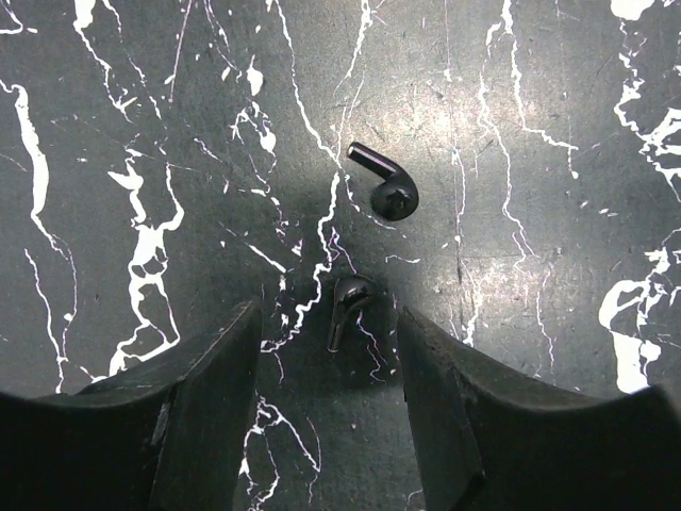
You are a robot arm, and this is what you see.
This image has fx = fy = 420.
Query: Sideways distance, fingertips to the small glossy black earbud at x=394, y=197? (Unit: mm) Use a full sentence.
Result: To line the gripper up with the small glossy black earbud at x=394, y=197, it needs to move 23 millimetres to the right.
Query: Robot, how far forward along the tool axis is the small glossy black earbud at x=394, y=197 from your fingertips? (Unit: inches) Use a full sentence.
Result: Counting only the direction the gripper points, the small glossy black earbud at x=394, y=197 is ahead of the jaw tips by 1.1 inches.
